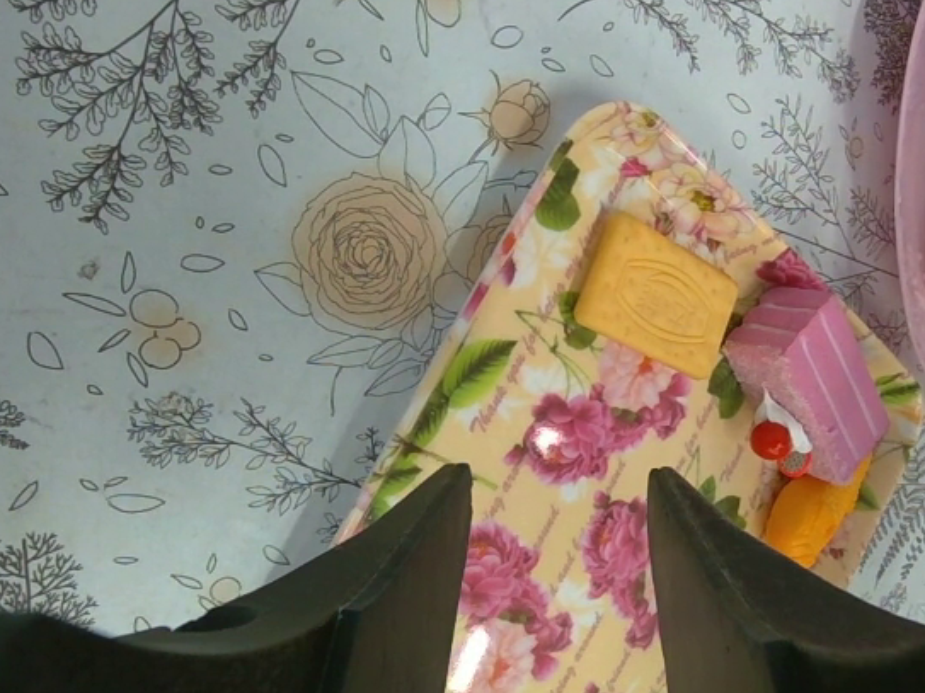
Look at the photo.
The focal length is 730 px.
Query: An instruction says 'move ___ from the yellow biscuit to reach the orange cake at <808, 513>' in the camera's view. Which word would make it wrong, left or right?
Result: Left.
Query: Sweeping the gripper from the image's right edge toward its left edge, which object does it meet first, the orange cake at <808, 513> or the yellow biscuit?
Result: The orange cake.
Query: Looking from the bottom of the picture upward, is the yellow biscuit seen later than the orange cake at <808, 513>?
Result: Yes.
